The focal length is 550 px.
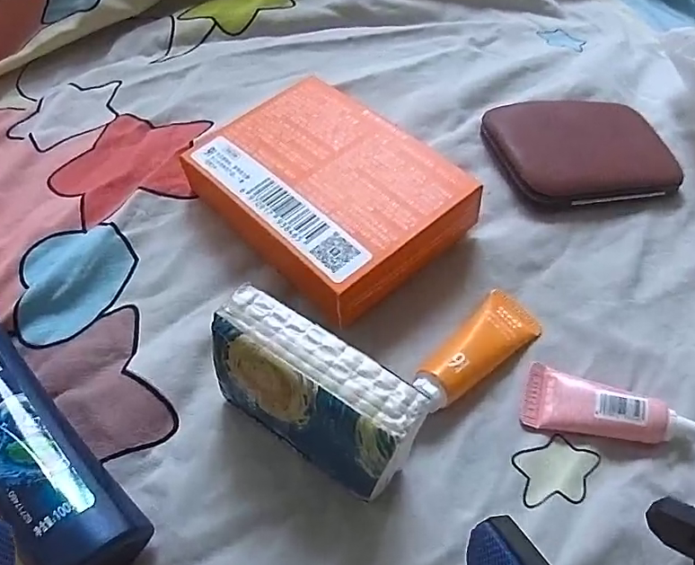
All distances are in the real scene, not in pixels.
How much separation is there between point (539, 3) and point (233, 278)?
306 mm

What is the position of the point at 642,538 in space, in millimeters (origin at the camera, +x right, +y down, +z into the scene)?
(107, 82, 158)

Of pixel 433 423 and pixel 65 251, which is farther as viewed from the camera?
pixel 65 251

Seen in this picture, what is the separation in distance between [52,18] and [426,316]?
11.83 inches

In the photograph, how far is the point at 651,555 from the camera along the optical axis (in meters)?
0.155

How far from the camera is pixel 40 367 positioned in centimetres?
18.6

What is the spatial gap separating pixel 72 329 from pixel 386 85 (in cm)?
19.4

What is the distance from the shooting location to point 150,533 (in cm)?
14.8

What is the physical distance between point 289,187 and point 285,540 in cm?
12.5

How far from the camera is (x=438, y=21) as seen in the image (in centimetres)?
32.1

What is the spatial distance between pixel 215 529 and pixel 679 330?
201 millimetres

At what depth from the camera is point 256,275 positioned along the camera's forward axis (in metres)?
0.211

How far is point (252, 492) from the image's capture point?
0.166 metres

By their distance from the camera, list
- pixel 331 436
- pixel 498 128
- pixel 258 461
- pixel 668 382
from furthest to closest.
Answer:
pixel 498 128
pixel 668 382
pixel 258 461
pixel 331 436

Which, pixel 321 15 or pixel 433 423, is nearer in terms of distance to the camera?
pixel 433 423

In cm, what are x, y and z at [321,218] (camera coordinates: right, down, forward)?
(-0.9, -2.3, 19.5)

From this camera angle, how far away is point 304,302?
205 millimetres

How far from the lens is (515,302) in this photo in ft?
0.688

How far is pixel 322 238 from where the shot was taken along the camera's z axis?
0.190 meters

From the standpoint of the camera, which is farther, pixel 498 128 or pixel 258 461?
pixel 498 128

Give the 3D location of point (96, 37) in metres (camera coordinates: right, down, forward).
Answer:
(-0.151, -0.164, 0.304)

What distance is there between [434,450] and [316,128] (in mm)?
134

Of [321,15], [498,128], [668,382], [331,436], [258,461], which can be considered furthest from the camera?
[321,15]
